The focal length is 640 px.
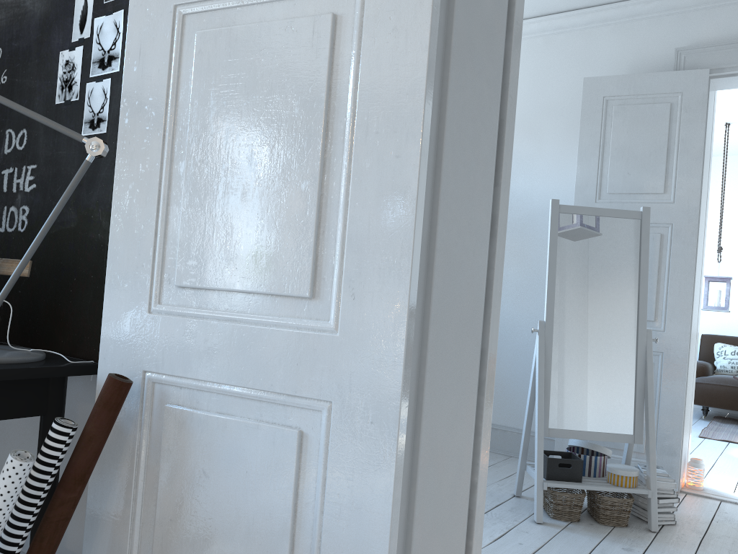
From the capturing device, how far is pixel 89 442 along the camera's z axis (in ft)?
3.86

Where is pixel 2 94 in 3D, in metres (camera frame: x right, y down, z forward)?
(-1.05, -0.56, 1.83)

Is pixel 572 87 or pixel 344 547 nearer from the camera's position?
pixel 344 547

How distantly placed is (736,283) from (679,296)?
13.4 feet

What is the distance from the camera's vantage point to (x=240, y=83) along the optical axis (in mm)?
1175

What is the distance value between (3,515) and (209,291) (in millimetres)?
501

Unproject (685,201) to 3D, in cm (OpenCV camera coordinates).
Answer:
(175, -48, 354)

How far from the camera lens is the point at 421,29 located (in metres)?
1.02

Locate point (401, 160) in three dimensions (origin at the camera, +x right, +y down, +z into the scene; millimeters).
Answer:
(52, -207, 1030)

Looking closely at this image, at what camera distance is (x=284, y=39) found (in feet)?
3.73

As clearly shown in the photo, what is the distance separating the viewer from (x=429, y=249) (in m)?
1.09

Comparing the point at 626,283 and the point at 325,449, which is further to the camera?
the point at 626,283

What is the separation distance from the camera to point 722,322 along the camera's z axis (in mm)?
6986

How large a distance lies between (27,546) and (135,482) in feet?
2.47

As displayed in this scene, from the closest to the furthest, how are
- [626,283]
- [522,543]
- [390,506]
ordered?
1. [390,506]
2. [522,543]
3. [626,283]

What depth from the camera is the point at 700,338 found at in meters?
7.10

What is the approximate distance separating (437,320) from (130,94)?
2.53 feet

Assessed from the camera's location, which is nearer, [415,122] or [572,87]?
[415,122]

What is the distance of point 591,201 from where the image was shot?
12.3 ft

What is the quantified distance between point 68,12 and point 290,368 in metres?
1.21

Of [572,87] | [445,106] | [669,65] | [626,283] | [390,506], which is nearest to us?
[390,506]

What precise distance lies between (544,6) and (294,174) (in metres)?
3.44

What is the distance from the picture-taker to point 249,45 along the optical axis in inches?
46.1
